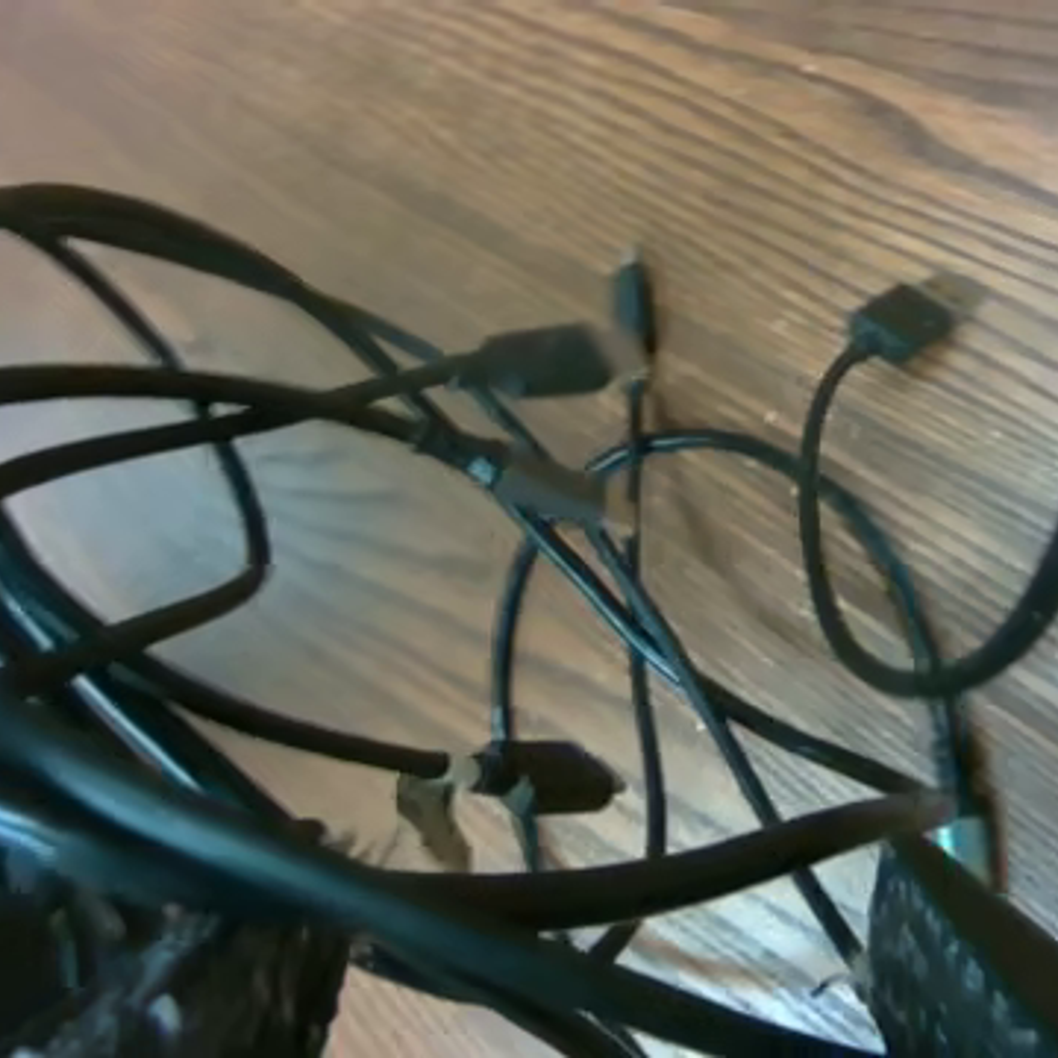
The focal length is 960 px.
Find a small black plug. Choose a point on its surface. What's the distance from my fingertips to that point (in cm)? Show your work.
Where the fingertips would meet: at (623, 874), depth: about 9.5 cm
Small black plug: at (903, 321), depth: about 21.9 cm
Ahead = object depth - fingertip depth = 21.9 - 9.5 = 12.4 cm
Right of the fingertips: about 6.4 cm
Down from the fingertips: about -8.1 cm
Total distance = sqrt(ahead^2 + right^2 + down^2) = sqrt(12.4^2 + 6.4^2 + (-8.1)^2) = 16.1 cm
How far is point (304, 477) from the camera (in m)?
0.34
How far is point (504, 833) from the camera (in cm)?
28.1
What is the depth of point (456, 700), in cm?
29.3
